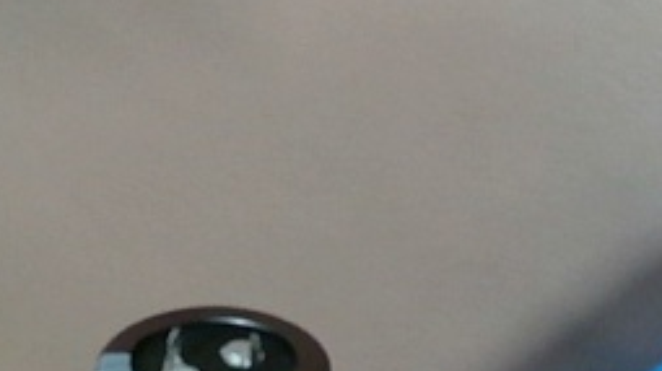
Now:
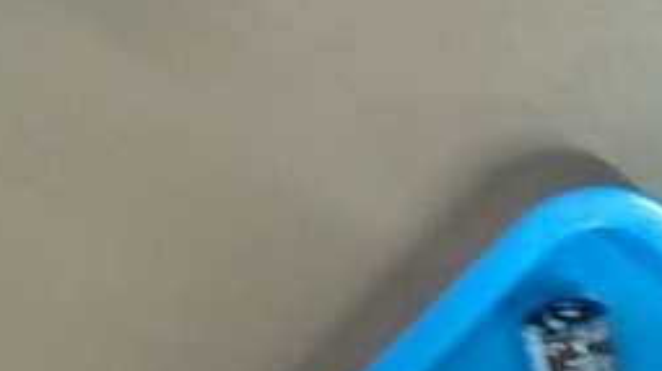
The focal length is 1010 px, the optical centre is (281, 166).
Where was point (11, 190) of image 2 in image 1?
[94, 246]
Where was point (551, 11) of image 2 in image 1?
out of view
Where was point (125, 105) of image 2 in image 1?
[233, 160]
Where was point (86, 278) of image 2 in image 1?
hidden
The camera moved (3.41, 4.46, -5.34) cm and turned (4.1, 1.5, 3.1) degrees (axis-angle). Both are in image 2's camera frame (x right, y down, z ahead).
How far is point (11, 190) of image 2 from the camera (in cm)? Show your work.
In image 1: (94, 246)
Lens distortion: small
With the camera's turn undone = (94, 246) rotated by (-4.1, -1.5, -3.1) degrees = (71, 331)
Parallax in y = 331 - 190 = 141 px
Pixels from centre = 331 - 166 = 165 px
Depth = (focal length · move down - pixels from centre · move ahead) / parallax = (1010 · 4.46 - 165 · (-5.34)) / 141 = (4504.6 - (-881.1)) / 141 = 5385.7 / 141 = 38.2 cm
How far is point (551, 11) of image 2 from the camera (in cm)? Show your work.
In image 1: out of view, so can't triangulate
Depth ≈ 34.7 cm
